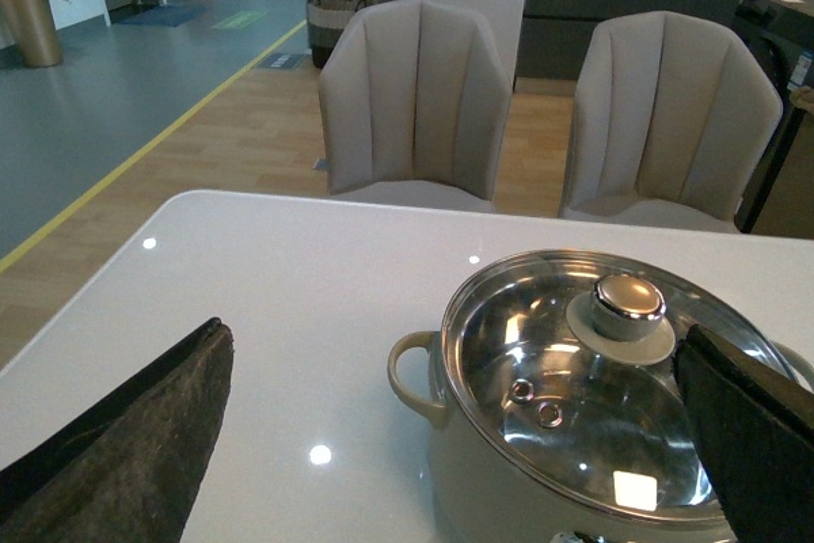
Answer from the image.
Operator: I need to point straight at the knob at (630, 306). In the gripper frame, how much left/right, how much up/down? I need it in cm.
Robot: You'd move 13.6 cm to the right and 14.5 cm down.
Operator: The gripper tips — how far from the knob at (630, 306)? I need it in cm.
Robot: It's 27.6 cm.
